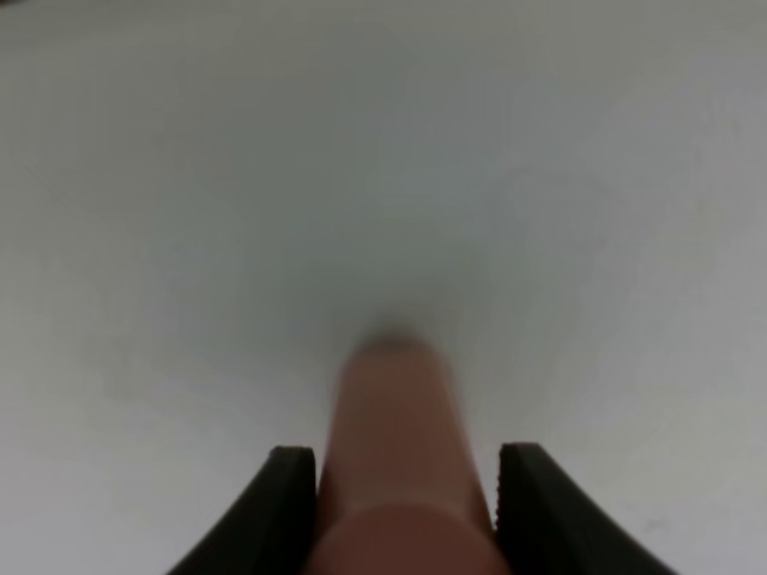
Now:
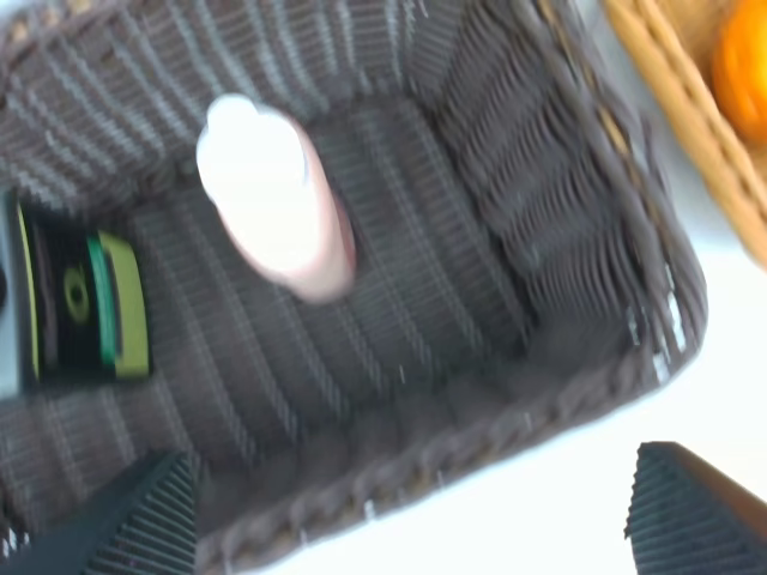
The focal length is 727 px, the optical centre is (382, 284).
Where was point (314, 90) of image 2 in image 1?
out of view
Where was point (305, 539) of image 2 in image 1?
out of view
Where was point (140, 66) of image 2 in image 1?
out of view
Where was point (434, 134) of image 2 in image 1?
out of view
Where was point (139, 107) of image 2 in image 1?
out of view
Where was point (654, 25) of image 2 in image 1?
out of view
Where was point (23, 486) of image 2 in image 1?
out of view
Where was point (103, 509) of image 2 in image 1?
on the gripper
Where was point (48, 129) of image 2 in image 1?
out of view
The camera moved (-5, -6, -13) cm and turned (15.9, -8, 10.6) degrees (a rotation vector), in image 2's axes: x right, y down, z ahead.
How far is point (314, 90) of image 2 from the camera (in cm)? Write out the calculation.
Same point in image 1: out of view, so can't triangulate
Estimated depth ≈ 31.1 cm
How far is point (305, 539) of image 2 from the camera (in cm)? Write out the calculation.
Same point in image 1: out of view, so can't triangulate
Estimated depth ≈ 19.8 cm
